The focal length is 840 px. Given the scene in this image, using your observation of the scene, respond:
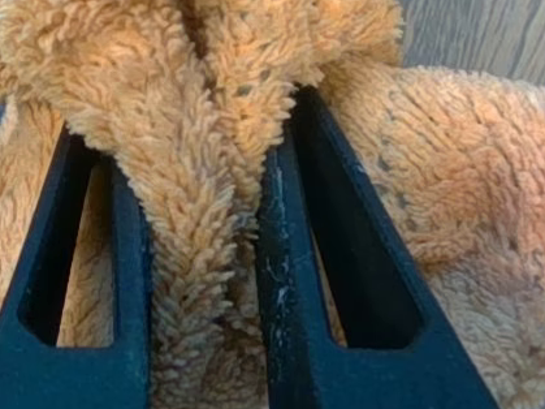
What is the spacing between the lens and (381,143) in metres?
0.128

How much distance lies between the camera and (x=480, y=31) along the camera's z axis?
1.528 ft

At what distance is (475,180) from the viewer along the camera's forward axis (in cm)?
13.0

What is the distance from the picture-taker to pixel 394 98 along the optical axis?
12.8cm

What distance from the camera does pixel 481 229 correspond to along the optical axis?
13.3 cm

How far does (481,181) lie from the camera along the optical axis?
0.428 ft

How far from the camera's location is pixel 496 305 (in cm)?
13.5

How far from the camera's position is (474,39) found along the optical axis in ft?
1.535
